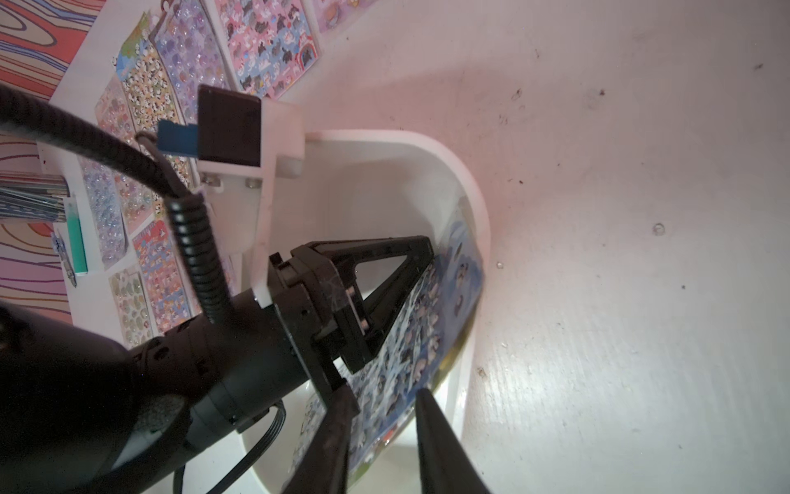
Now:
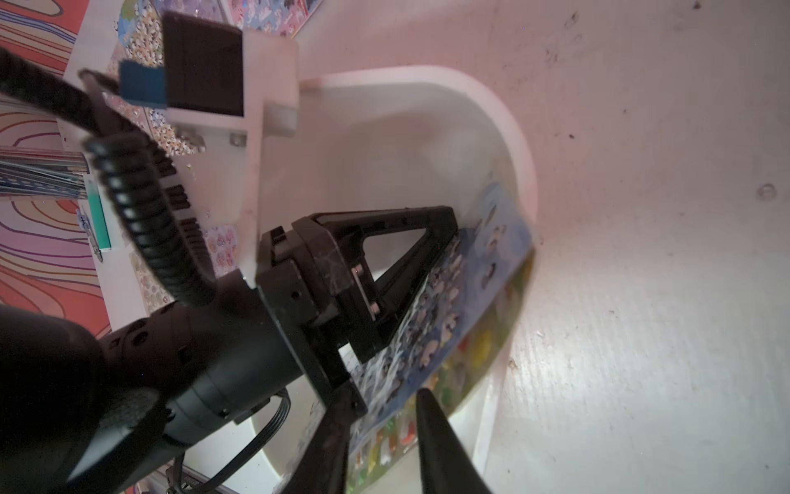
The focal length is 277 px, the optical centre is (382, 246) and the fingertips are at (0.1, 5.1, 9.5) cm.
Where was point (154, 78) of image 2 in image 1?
[187, 135]
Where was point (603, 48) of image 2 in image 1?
[541, 117]
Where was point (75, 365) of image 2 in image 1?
[117, 375]
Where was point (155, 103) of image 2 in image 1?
[191, 157]
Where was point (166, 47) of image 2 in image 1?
[200, 113]
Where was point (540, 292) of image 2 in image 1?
[502, 309]
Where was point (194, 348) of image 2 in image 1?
[210, 361]
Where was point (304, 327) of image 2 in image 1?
[311, 338]
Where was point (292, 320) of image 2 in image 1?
[301, 333]
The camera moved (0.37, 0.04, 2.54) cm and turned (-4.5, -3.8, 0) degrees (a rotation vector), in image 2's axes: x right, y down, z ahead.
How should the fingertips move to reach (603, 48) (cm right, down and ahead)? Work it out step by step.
Same point in image 1: (541, 117)
Lens distortion: small
Corrected for the turn = (541, 117) rotated by (4.5, 3.8, 0) degrees = (574, 83)
Disparity in y = 83 − 48 = 35 px
Pixels from centre = 83 − 246 = -163 px
Depth = (focal length × move down − pixels from centre × move ahead) / disparity = (277 × 0.04 − (-163) × 2.54) / 35 = (11.08 − (-414.02)) / 35 = 425.1 / 35 = 12.1 cm
Right of the camera ≈ 9.7 cm
Down from the camera ≈ -8.1 cm
From the fingertips = (right, down, depth) − fingertips = (9.7, -8.1, 12.1) − (0.1, 5.1, 9.5) = (9.6, -13.2, 2.6) cm
Between the fingers? no
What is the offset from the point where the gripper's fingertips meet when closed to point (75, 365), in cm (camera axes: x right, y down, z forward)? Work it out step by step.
Same point in image 1: (117, 375)
Lens distortion: small
Corrected for the turn = (117, 375) rotated by (4.5, 3.8, 0) degrees = (157, 343)
Disparity in x = 157 − 75 = 82 px
Pixels from centre = 157 − 382 = -225 px
Depth = (focal length × move right − pixels from centre × move ahead) / disparity = (277 × 0.37 − (-225) × 2.54) / 82 = (102.49 − (-571.5)) / 82 = 673.99 / 82 = 8.2 cm
Right of the camera ≈ -9.1 cm
Down from the camera ≈ 3.3 cm
From the fingertips = (right, down, depth) − fingertips = (-9.1, 3.3, 8.2) − (0.1, 5.1, 9.5) = (-9.2, -1.8, -1.3) cm
Between the fingers? no
